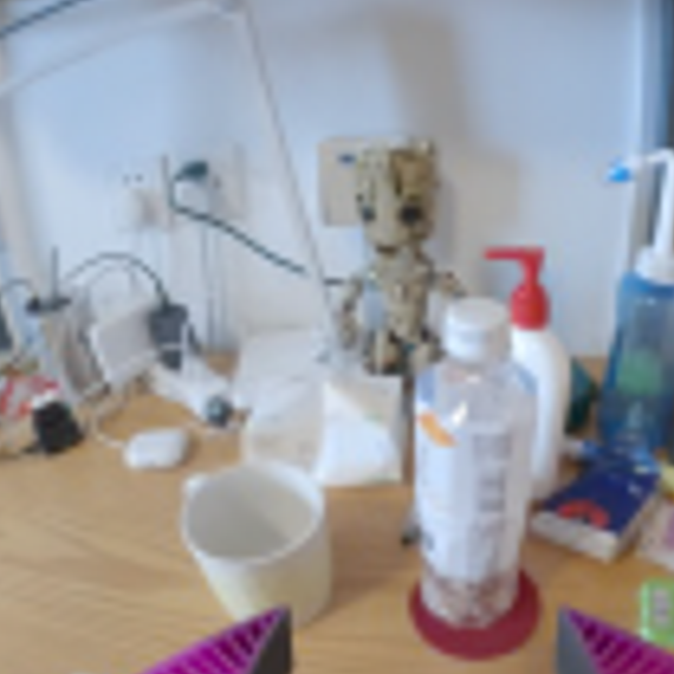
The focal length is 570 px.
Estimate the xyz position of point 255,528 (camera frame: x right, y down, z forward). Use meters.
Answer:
(-0.059, 0.131, 0.378)

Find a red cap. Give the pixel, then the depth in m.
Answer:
(534, 301), 0.343 m

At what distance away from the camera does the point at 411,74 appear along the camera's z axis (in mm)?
501

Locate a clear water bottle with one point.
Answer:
[476,476]

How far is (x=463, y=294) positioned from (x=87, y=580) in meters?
0.383

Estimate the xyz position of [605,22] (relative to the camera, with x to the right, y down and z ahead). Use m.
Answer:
(0.237, -0.306, 0.429)

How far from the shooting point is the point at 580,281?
0.564m

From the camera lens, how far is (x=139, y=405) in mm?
602

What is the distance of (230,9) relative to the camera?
42.3cm

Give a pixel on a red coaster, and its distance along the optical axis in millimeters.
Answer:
(476, 625), 310 millimeters

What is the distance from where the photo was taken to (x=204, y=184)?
1.940 ft

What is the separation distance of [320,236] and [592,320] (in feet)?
1.020

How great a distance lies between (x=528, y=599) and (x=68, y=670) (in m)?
0.327

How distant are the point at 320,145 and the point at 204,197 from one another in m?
0.161

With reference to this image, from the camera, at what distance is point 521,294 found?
0.345 metres

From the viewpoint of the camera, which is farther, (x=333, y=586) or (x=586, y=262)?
(x=586, y=262)

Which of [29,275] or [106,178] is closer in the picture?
[106,178]

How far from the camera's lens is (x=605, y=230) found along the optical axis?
53.1 cm

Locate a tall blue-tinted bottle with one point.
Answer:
(644, 353)

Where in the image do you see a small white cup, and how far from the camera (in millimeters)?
[255,528], 378 millimeters

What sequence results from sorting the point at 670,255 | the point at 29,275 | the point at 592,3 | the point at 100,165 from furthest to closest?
the point at 29,275 → the point at 100,165 → the point at 592,3 → the point at 670,255

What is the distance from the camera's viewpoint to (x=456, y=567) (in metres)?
0.282
